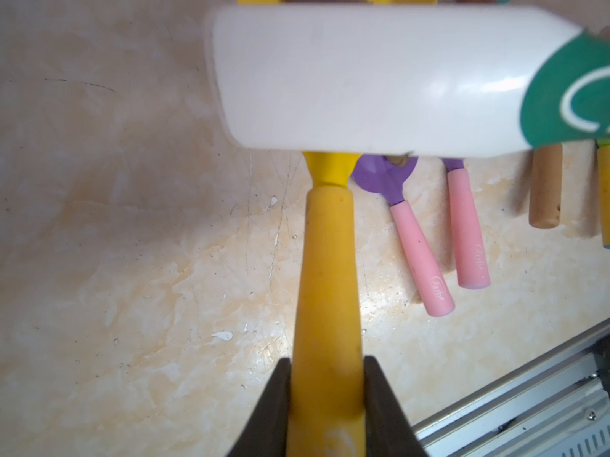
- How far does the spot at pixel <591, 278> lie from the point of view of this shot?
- From the lens, the spot at pixel <591, 278> is about 26.6 centimetres away.
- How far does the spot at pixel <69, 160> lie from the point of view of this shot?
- From the lens, the spot at pixel <69, 160> is about 21.6 centimetres away.
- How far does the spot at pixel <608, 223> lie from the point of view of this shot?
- From the lens, the spot at pixel <608, 223> is about 23.6 centimetres away.
